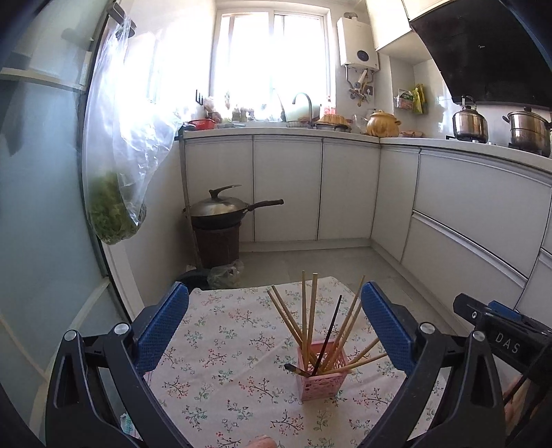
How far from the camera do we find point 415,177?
2.930ft

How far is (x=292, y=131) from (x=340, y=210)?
576 mm

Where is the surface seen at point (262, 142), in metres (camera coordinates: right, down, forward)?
(-0.077, -0.463, 1.127)

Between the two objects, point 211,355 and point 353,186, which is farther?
point 353,186

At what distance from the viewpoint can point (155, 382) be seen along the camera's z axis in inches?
11.15

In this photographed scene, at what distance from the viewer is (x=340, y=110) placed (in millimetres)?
1576

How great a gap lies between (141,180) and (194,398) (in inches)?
14.98

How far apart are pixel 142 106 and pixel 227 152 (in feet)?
2.931

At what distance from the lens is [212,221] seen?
3.070ft

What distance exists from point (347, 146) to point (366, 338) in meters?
1.081

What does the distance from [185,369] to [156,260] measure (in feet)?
1.778

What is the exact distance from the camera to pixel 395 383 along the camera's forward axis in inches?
11.14

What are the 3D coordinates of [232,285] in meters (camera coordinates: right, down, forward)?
(-0.189, 0.259, 0.883)

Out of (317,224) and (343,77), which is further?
(343,77)

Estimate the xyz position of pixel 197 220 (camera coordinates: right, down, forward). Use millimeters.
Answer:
(-360, -24, 927)

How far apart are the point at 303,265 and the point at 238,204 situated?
1.754 feet

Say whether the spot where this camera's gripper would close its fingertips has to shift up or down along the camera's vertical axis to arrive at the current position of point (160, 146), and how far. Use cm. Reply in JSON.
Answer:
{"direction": "up", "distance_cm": 16.2}

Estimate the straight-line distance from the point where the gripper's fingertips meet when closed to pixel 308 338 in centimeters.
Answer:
22.8

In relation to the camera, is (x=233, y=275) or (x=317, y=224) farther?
(x=317, y=224)

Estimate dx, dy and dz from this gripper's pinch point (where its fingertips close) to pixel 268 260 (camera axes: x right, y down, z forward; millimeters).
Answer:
(-43, 181, 1159)

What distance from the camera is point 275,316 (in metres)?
0.497

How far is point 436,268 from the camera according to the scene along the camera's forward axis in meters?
0.755

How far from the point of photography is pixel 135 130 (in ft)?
0.778

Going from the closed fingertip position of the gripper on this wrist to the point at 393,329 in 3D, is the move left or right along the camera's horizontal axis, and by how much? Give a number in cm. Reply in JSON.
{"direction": "right", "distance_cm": 4.9}

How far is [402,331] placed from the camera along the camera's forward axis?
65 mm

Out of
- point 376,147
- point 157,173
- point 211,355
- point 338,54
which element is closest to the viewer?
point 211,355

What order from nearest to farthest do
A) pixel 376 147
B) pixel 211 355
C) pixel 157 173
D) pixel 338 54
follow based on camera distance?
pixel 211 355, pixel 157 173, pixel 376 147, pixel 338 54
